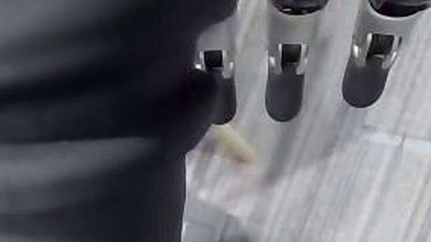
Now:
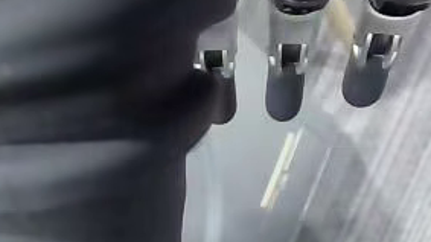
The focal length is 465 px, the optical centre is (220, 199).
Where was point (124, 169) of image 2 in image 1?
on the gripper
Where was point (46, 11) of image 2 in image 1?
on the gripper
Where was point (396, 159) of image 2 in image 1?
out of view
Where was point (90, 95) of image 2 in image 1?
on the gripper
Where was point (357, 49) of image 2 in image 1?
on the gripper
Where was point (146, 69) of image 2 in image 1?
on the gripper
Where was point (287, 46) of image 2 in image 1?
on the gripper
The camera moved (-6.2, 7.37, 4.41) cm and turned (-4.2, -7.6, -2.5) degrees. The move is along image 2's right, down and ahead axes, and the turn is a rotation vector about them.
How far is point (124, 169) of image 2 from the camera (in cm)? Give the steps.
Match in image 1: it moves with the camera, so can't triangulate
Depth ≈ 5.2 cm
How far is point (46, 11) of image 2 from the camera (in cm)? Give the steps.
Match in image 1: it moves with the camera, so can't triangulate
Depth ≈ 4.3 cm
